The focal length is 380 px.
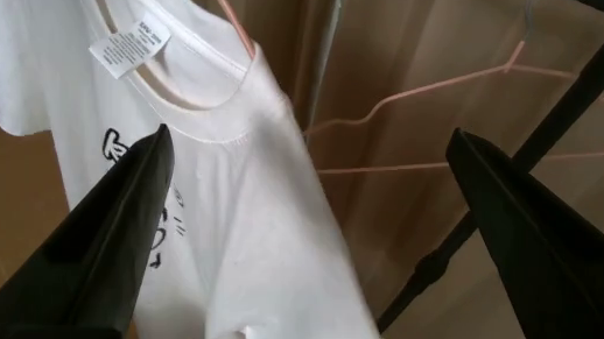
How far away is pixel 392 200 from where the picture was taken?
87.6 centimetres

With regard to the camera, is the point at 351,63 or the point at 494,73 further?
the point at 351,63

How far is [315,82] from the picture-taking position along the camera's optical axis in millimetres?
847

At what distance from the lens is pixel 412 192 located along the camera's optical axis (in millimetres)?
816

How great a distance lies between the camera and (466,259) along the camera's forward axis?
0.793 meters

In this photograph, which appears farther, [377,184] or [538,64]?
[377,184]

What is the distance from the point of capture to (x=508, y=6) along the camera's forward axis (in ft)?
1.635

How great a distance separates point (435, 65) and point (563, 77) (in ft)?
0.586

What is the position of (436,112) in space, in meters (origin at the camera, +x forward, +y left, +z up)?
(0.662, -0.234, 0.100)

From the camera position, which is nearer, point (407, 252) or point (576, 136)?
point (576, 136)

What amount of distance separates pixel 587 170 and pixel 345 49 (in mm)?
438

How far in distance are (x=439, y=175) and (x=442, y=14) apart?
0.304 m

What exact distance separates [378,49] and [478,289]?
55.4 cm

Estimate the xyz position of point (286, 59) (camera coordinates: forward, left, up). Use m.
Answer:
(0.885, 0.037, 0.260)

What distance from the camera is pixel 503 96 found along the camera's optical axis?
56.6cm

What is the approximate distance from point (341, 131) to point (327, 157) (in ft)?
0.379

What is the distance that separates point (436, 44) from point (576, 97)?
1.068 ft

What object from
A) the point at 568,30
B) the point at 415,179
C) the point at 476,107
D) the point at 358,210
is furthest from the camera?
the point at 358,210

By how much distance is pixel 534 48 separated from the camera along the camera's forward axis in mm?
501

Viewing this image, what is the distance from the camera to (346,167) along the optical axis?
3.038 feet

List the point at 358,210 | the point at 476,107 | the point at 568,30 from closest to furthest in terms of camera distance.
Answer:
the point at 568,30 < the point at 476,107 < the point at 358,210

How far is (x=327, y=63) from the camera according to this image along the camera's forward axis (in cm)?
78.8

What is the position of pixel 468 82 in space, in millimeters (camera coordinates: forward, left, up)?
(593, -258, 137)
